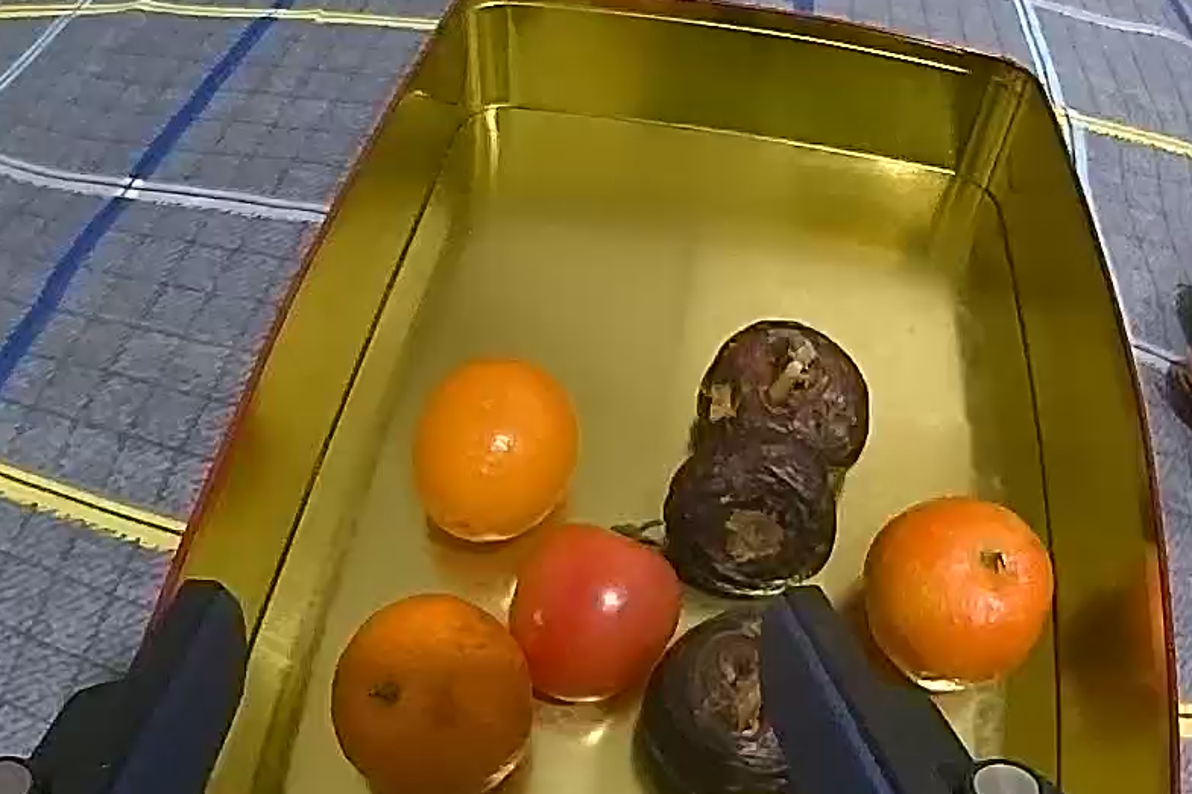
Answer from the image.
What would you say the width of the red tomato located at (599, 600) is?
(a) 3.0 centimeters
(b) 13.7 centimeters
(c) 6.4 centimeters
(a)
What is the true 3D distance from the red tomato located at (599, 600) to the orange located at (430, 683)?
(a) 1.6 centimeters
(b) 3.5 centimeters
(b)
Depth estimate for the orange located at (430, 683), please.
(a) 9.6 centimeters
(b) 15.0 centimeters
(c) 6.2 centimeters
(b)
